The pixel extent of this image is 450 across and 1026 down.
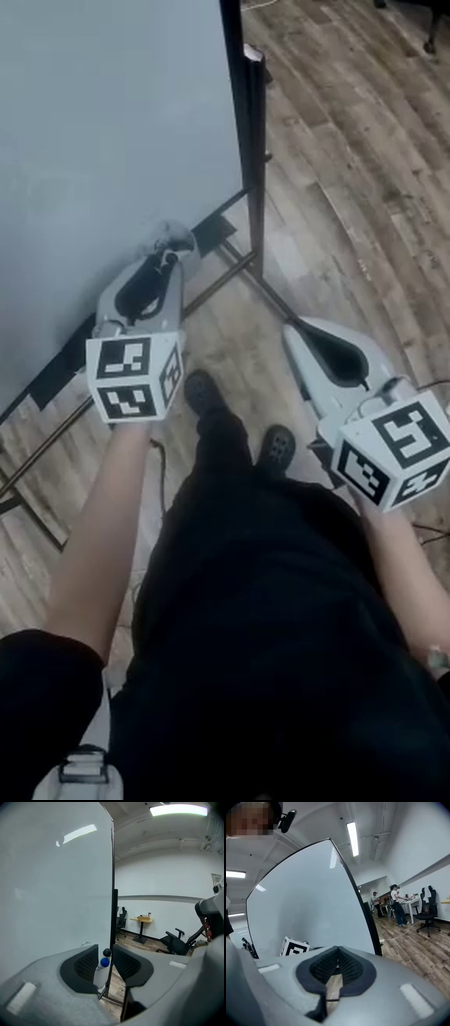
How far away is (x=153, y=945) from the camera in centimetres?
179.2

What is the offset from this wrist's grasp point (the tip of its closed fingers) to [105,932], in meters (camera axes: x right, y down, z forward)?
(-0.024, 0.029, 0.159)

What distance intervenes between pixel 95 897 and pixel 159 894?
7.746 ft

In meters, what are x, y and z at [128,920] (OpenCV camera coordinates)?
(0.699, 0.281, 2.704)

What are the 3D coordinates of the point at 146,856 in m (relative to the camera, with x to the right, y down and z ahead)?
(1.317, -2.077, 1.808)

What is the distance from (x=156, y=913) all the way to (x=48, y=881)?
8.236ft

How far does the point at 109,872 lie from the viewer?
0.810 ft

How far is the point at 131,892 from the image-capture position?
7.999ft

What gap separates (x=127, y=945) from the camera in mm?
1864

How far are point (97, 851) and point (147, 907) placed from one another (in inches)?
94.50

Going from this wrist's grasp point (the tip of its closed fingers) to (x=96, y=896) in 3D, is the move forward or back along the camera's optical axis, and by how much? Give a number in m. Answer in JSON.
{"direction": "forward", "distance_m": 0.083}

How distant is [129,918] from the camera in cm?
267.7

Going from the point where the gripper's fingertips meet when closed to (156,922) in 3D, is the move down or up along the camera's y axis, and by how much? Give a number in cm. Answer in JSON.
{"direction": "down", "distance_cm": 24.1}

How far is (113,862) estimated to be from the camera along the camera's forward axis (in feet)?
0.884

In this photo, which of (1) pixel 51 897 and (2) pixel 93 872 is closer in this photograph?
(1) pixel 51 897

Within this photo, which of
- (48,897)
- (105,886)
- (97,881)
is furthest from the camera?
(105,886)

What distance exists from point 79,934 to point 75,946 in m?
0.030

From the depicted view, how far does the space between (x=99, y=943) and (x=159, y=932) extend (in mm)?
2482

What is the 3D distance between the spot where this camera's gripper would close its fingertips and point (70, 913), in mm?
97

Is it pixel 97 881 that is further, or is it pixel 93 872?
pixel 97 881

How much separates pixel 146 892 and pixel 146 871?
2.441 feet

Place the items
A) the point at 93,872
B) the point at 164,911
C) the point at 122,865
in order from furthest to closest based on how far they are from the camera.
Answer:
the point at 122,865 > the point at 164,911 > the point at 93,872

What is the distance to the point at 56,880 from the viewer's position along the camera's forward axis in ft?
0.273

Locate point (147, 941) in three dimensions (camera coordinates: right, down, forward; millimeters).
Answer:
(1216, 934, 2060)

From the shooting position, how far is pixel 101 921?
0.230 m

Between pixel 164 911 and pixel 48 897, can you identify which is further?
pixel 164 911

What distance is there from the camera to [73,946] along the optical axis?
0.130 m
